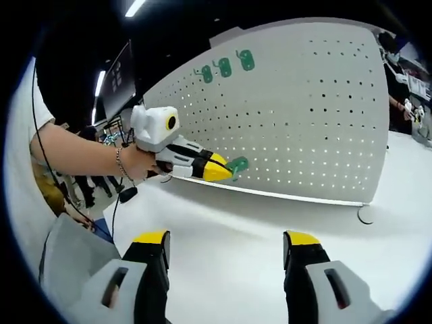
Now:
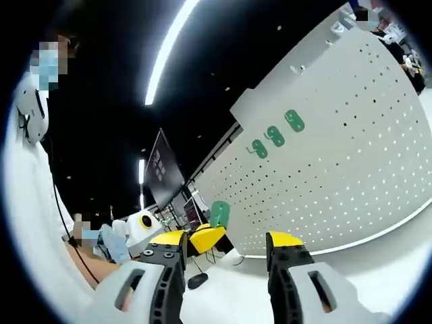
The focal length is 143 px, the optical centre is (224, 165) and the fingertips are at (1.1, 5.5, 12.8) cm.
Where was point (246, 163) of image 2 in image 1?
[192, 84]
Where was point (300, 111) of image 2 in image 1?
[256, 54]
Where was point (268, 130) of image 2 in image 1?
[220, 60]
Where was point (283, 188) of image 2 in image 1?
[217, 116]
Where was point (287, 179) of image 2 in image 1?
[226, 111]
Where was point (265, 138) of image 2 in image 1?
[213, 65]
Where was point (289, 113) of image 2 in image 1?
[245, 52]
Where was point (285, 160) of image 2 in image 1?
[228, 92]
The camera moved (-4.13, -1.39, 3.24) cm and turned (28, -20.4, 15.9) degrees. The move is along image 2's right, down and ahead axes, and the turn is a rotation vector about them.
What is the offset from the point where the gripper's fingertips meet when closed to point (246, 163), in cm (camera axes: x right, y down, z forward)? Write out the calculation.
In image 1: (192, 84)
Lens distortion: too large to triangulate
Depth by eye ~ 34.9 cm
Right of the camera ~ 5.5 cm
Down from the camera ~ -0.7 cm
From the fingertips = (right, down, depth) - fingertips = (5.5, -0.7, 34.9) - (1.1, 5.5, 12.8) = (4.4, -6.2, 22.1) cm
Would closing now pinch that exact spot? no
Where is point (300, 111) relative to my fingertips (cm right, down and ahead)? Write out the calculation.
In image 1: (256, 54)
Lens distortion: too large to triangulate
Depth by eye ~ 22.1 cm
Right of the camera ~ 13.8 cm
Down from the camera ~ -10.0 cm
From the fingertips = (right, down, depth) - fingertips = (13.8, -10.0, 22.1) - (1.1, 5.5, 12.8) = (12.7, -15.5, 9.3) cm
Would closing now pinch that exact spot? no
